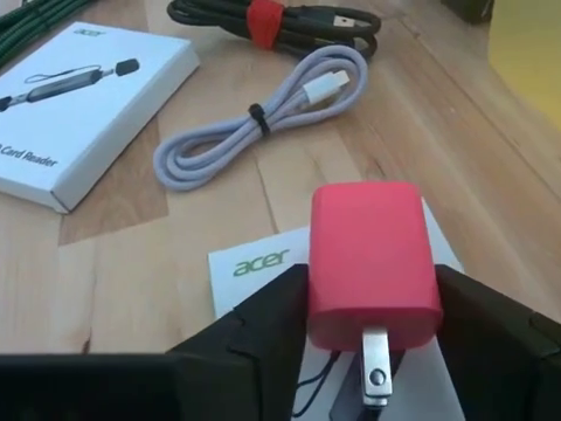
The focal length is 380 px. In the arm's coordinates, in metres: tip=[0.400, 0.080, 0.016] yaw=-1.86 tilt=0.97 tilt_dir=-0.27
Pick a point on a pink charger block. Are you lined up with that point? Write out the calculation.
Pink charger block: pixel (371, 263)
Going straight down, the gripper lands at: (370, 276)
Gap right in the picture ≈ -0.001 m
Gap up in the picture ≈ -0.003 m
Picture right, in the arm's axes = (cos(yaw), sin(yaw)) = (cos(-1.86), sin(-1.86)) = (-0.285, -0.958)
Picture up, in the arm's axes = (-sin(yaw), cos(yaw)) = (0.958, -0.285)
Move = gap right × picture right + gap up × picture up = -0.001 × (-0.285, -0.958) + (-0.003) × (0.958, -0.285) = (-0.003, 0.002) m
Target = tip + move = (0.400, 0.080) + (-0.003, 0.002) = (0.397, 0.082) m
Distance to move = √((-0.003)² + 0.002²) = 0.004 m
Lined up (within 0.02 m)? 0.004 < 0.02, so yes
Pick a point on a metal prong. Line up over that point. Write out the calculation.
Metal prong: pixel (374, 363)
Going straight down, the gripper lands at: (370, 276)
Gap right in the picture ≈ -0.001 m
Gap up in the picture ≈ -0.025 m
Picture right, in the arm's axes = (cos(yaw), sin(yaw)) = (cos(-1.86), sin(-1.86)) = (-0.285, -0.958)
Picture up, in the arm's axes = (-sin(yaw), cos(yaw)) = (0.958, -0.285)
Move = gap right × picture right + gap up × picture up = -0.001 × (-0.285, -0.958) + (-0.025) × (0.958, -0.285) = (-0.024, 0.008) m
Target = tip + move = (0.400, 0.080) + (-0.024, 0.008) = (0.376, 0.088) m
Distance to move = √((-0.024)² + 0.008²) = 0.025 m
Lined up before moving (within 0.02 m)? 0.025 ≥ 0.02, so no
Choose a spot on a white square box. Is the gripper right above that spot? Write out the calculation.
White square box: pixel (253, 268)
Going straight down, the gripper lands at: (370, 276)
Gap right in the picture ≈ -0.039 m
Gap up in the picture ≈ 0.012 m
Picture right, in the arm's axes = (cos(yaw), sin(yaw)) = (cos(-1.86), sin(-1.86)) = (-0.285, -0.958)
Picture up, in the arm's axes = (-sin(yaw), cos(yaw)) = (0.958, -0.285)
Move = gap right × picture right + gap up × picture up = -0.039 × (-0.285, -0.958) + 0.012 × (0.958, -0.285) = (0.023, 0.034) m
Target = tip + move = (0.400, 0.080) + (0.023, 0.034) = (0.423, 0.114) m
Distance to move = √(0.023² + 0.034²) = 0.041 m
Lined up (within 0.02 m)? 0.041 ≥ 0.02, so no
